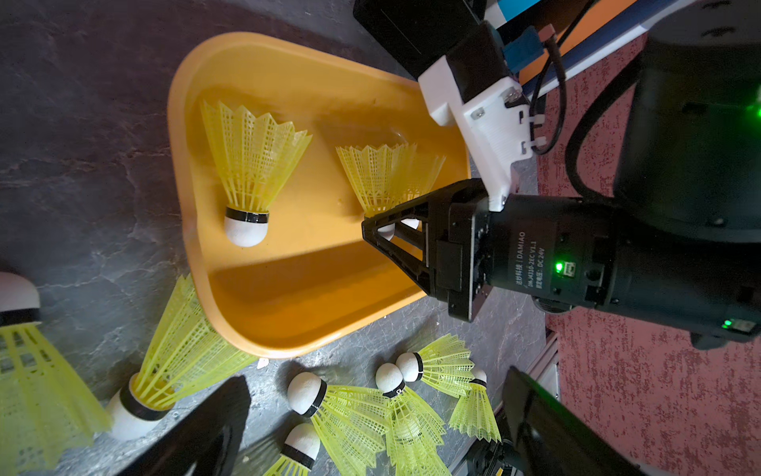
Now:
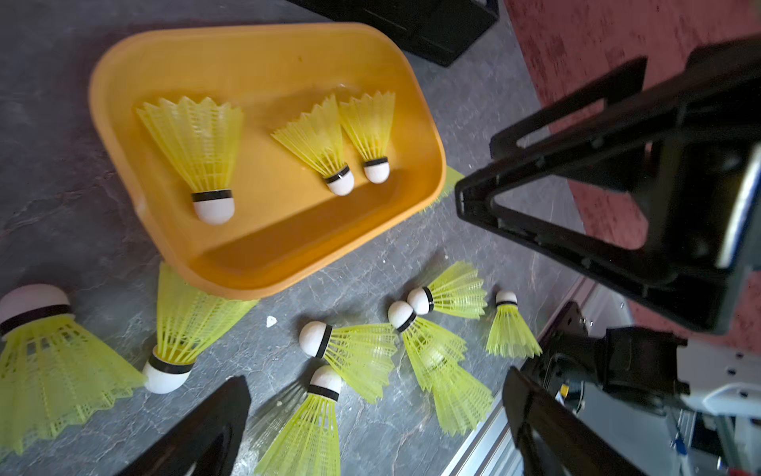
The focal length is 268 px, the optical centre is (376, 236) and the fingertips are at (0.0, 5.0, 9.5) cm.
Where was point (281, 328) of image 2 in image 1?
[270, 372]
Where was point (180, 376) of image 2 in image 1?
[150, 423]
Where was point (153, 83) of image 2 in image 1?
[230, 80]
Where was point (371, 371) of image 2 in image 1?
[360, 448]
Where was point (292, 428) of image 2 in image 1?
out of view
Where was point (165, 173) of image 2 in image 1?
[202, 172]
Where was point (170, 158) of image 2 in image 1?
[217, 162]
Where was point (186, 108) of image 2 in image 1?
[265, 126]
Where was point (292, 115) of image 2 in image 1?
[342, 146]
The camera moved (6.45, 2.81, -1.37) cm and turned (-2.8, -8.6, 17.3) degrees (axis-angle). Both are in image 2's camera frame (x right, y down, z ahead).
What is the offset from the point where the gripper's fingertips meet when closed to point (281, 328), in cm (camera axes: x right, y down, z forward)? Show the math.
Match in image 1: (270, 372)
Lens distortion: small
With the camera's turn undone = (270, 372) rotated by (2.8, 8.6, -17.3) degrees = (355, 370)
Disparity in x = 355 − 281 = 74 px
Pixels from centre = 355 − 376 = -21 px
Depth = (focal length × move right − pixels from centre × move ahead) / disparity = (268 × 6.45 − (-21) × (-1.37)) / 74 = (1728.6 − 28.77) / 74 = 1699.83 / 74 = 23.0 cm
Right of the camera ≈ -8.2 cm
Down from the camera ≈ 7.4 cm
From the fingertips = (right, down, depth) − fingertips = (-8.2, 7.4, 23.0) − (0.0, 5.0, 9.5) = (-8.2, 2.4, 13.5) cm
Is that point where the fingertips would close? no
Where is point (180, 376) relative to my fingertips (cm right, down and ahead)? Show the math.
Match in image 1: (150, 423)
Lens distortion: small
With the camera's turn undone = (150, 423) rotated by (2.8, 8.6, -17.3) degrees = (271, 435)
Disparity in x = 271 − 180 = 91 px
Pixels from centre = 271 − 376 = -105 px
Depth = (focal length × move right − pixels from centre × move ahead) / disparity = (268 × 6.45 − (-105) × (-1.37)) / 91 = (1728.6 − 143.85) / 91 = 1584.75 / 91 = 17.4 cm
Right of the camera ≈ -12.8 cm
Down from the camera ≈ 8.6 cm
From the fingertips = (right, down, depth) − fingertips = (-12.8, 8.6, 17.4) − (0.0, 5.0, 9.5) = (-12.8, 3.6, 7.9) cm
Is that point where the fingertips would close? no
